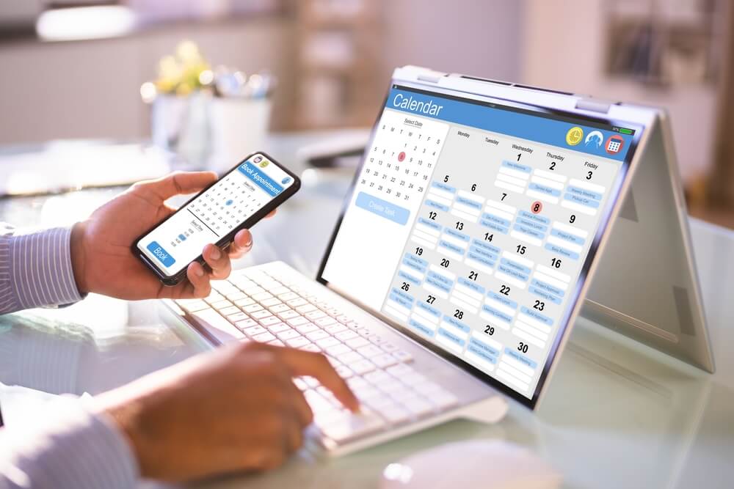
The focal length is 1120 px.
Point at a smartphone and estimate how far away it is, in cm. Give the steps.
Pixel: (216, 215)
Edges: (145, 264), (286, 168)
Apparent span = √((286 - 145)² + (264 - 168)²) = 171 px
Physical span ≈ 13.8 cm
Distance from the camera = focal length × physical span / apparent span = 1120 × 13.8 / 171 = 90.4 cm
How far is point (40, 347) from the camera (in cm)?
82.2
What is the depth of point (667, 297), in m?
0.768
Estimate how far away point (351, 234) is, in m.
0.888
